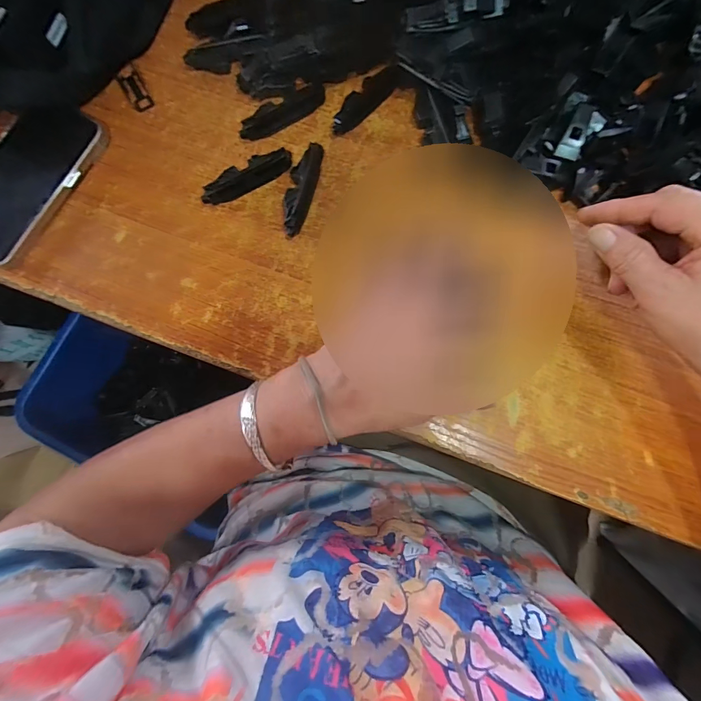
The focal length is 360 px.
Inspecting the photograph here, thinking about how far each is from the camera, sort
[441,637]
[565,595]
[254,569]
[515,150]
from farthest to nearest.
1. [515,150]
2. [565,595]
3. [254,569]
4. [441,637]

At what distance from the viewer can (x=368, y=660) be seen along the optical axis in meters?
0.180

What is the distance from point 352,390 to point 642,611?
0.891 m

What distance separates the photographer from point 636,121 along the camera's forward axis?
0.294 meters

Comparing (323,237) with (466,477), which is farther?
(466,477)

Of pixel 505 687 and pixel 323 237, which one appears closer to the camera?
pixel 505 687

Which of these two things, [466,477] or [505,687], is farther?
[466,477]

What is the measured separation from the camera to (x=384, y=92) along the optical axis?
12.85 inches

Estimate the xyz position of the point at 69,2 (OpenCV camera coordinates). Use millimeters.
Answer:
(-243, -301, 315)

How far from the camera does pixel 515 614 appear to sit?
8.37 inches

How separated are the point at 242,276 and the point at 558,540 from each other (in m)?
0.436

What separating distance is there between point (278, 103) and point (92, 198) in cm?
18.2

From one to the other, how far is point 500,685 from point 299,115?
416mm

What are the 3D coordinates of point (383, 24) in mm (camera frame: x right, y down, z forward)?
(28, -282, 315)

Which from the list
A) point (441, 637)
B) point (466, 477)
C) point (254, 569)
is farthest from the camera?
point (466, 477)

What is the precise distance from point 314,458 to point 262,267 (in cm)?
21.5

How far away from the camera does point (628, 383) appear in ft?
0.934

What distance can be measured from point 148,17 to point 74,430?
0.668 m

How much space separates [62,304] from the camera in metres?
0.305

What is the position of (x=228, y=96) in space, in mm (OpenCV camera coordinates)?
(-112, -231, 333)

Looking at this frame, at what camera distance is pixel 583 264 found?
11.82 inches

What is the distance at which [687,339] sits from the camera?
208 millimetres

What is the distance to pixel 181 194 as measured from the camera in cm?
31.7
